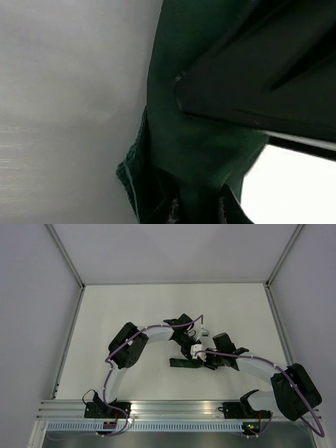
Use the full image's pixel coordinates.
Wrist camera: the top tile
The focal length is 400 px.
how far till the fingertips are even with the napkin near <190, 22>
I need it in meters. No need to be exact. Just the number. 0.03
